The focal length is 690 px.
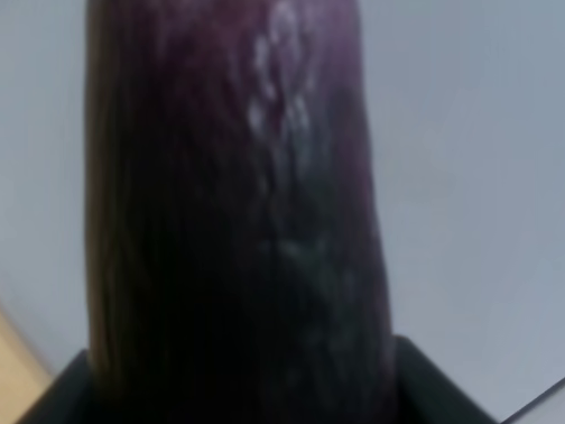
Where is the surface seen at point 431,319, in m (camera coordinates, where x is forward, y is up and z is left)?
(0.345, -0.054, -0.074)

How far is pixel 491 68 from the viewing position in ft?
1.01

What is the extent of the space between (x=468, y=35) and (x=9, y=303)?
32.9 cm

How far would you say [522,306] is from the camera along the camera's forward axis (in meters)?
0.33

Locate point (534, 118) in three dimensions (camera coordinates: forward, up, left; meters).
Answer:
(0.305, 0.041, -0.110)

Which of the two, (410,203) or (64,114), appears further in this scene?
(64,114)

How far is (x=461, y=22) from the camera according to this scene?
30.8cm

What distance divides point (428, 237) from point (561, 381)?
0.09m

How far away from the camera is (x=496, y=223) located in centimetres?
32.2

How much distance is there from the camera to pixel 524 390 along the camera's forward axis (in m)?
0.34

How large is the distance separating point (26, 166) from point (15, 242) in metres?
0.05

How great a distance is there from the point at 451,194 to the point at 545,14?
3.42 inches

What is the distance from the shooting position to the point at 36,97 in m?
0.41

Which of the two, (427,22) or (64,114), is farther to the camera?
(64,114)

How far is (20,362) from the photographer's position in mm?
446

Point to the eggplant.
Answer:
(232, 201)

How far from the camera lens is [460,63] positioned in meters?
0.31
